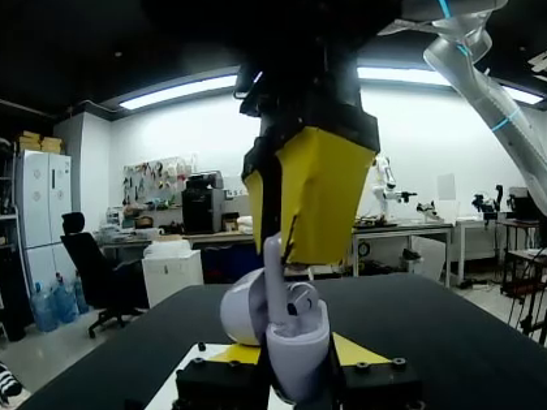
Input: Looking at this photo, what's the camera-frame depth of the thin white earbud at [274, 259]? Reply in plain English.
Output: Measured from the camera, the thin white earbud at [274, 259] is 0.1 meters away.
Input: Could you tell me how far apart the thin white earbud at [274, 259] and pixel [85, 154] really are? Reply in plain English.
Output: Going straight from the thin white earbud at [274, 259] to pixel [85, 154] covers 4.0 meters.
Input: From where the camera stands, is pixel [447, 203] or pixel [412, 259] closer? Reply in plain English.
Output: Of pixel [447, 203] and pixel [412, 259], the one in front from the camera's view is pixel [447, 203].
